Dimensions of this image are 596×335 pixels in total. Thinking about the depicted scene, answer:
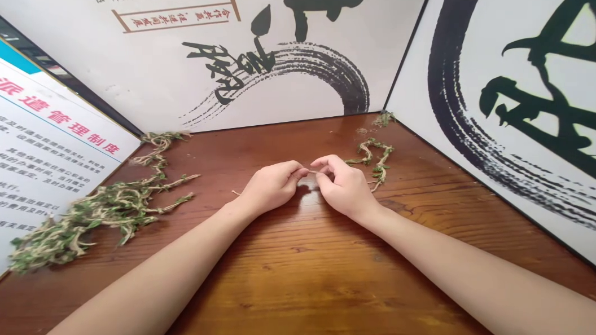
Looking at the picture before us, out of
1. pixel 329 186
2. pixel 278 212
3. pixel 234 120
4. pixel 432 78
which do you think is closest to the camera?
pixel 329 186

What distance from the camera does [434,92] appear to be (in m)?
0.353

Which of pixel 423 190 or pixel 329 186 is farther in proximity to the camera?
pixel 423 190

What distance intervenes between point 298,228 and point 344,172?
0.137 m

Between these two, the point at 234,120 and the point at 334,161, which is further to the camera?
the point at 234,120

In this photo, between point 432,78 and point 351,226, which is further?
point 432,78

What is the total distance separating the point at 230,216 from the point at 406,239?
225 mm

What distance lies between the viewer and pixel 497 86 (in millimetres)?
254

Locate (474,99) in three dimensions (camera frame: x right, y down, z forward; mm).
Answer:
(285, -148, 288)

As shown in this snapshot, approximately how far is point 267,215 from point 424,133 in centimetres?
42.2

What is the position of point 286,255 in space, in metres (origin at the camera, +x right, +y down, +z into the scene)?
(-0.017, 0.164, 0.247)

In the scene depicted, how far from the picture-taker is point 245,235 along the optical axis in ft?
0.910

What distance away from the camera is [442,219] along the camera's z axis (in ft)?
0.896

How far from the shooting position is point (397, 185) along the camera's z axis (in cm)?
32.2

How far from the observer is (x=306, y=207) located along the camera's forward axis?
303 millimetres

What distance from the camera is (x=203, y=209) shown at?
12.69 inches

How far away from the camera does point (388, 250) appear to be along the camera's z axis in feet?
0.794

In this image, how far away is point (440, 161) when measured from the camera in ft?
1.194

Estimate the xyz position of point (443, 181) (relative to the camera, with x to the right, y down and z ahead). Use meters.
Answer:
(0.266, 0.033, 0.325)

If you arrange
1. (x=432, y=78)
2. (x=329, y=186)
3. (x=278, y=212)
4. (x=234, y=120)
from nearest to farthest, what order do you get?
(x=329, y=186)
(x=278, y=212)
(x=432, y=78)
(x=234, y=120)

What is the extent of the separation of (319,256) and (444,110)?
1.350 ft

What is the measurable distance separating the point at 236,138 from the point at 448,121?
482mm

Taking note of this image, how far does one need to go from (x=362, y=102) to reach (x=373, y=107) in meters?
0.058
